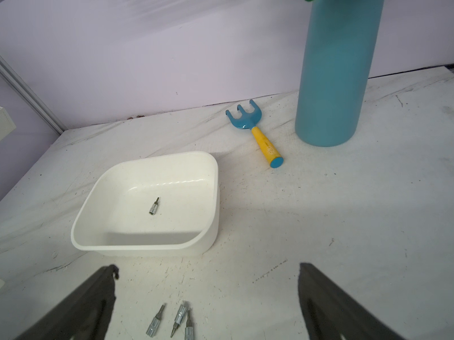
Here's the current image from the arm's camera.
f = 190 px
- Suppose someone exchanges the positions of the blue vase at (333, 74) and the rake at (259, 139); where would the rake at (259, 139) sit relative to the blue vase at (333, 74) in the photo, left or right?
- right
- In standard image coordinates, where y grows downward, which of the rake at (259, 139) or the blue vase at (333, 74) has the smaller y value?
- the blue vase
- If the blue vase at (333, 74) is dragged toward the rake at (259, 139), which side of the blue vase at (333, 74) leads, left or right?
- left
